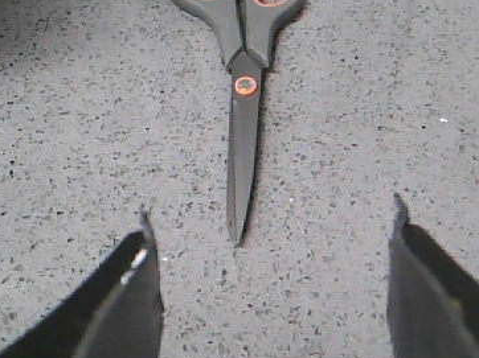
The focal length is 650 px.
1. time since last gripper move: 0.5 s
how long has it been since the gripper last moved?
it's been 0.5 s since the gripper last moved.
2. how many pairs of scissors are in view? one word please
one
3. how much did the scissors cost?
i can't tell the price of the scissors from a photo.
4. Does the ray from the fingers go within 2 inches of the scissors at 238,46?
Yes.
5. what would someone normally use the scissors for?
they're normally used for cutting things like paper, tape or fabric.
